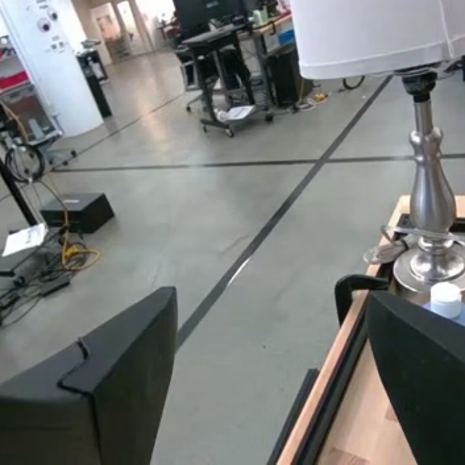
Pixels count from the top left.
TCP to the lamp at (366, 30), side/vertical/depth components? (in inches)
4.4 inches to the right; 3.8 inches up; 13.3 inches forward
